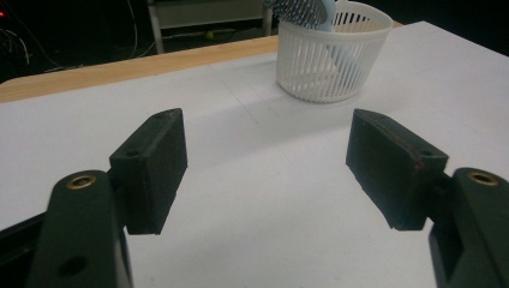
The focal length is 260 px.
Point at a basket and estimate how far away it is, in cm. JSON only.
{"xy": [330, 57], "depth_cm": 29.1}
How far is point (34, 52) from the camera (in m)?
1.451
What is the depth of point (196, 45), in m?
1.917
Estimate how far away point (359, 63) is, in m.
0.309
